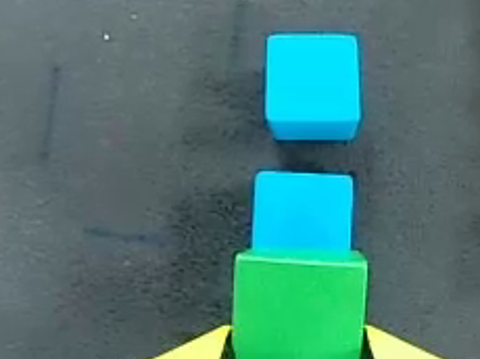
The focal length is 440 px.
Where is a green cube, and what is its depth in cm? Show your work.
Pixel: (301, 301)
Edge pixels: (232, 311), (363, 317)
Size in the image = √((363 - 232)² + (317 - 311)²) = 131 px
Physical size ≈ 3.0 cm
Depth = focal length × physical size / size in the image = 440 × 3.0 / 131 = 10.1 cm
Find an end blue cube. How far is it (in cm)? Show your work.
Pixel: (309, 67)
Edge pixels: (266, 87), (357, 87)
Size in the image = 357 - 266 = 91 px
Physical size ≈ 2.9 cm
Depth = focal length × physical size / size in the image = 440 × 2.9 / 91 = 14.0 cm
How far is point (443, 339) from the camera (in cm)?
15.5
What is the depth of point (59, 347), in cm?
16.0
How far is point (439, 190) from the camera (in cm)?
16.3
